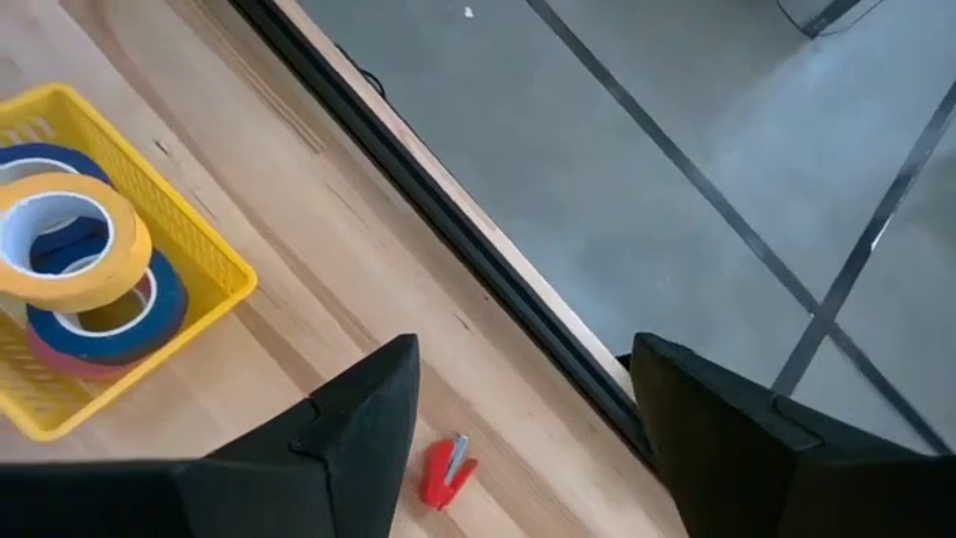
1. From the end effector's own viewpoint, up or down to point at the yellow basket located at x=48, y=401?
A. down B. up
A
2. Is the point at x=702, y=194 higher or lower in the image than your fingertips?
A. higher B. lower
A
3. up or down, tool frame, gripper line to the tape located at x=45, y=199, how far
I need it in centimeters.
up 0.9 cm
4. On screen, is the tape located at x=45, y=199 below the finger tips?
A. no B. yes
A
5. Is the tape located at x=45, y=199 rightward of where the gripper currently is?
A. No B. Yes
A
